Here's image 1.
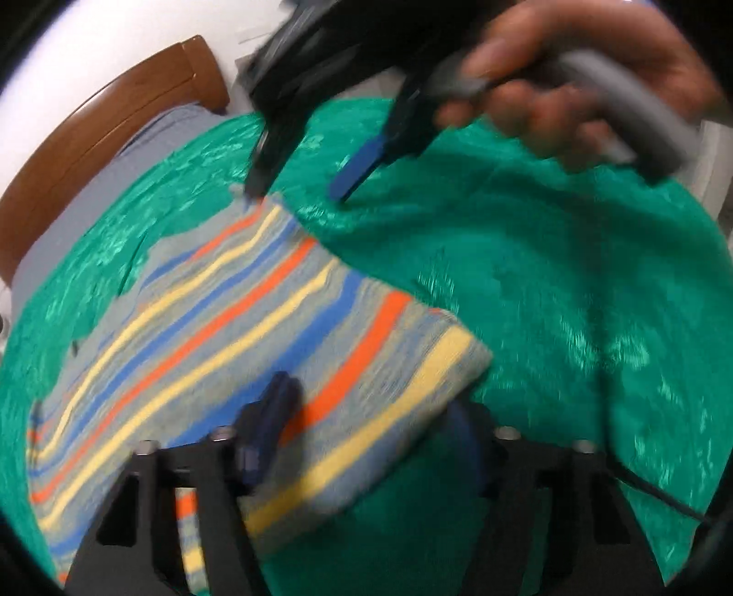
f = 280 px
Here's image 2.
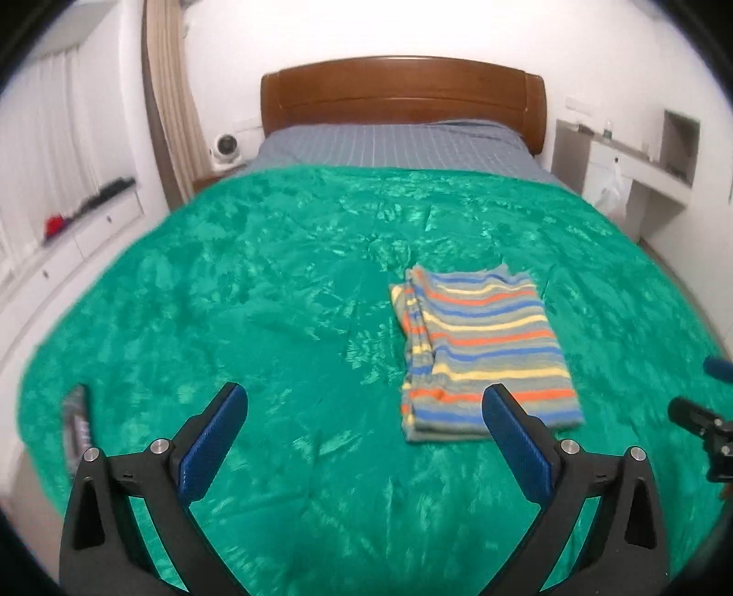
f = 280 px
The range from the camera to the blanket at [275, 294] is 40.5 cm.
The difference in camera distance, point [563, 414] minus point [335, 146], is -97.8 cm.
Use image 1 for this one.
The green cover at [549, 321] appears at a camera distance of 11.5 cm.
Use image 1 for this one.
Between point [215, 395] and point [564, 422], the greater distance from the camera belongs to point [215, 395].
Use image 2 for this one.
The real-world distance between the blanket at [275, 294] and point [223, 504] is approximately 29.5 cm.
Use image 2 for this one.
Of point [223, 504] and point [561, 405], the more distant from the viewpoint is point [561, 405].
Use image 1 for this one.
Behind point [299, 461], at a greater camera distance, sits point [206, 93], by 94.6 cm.
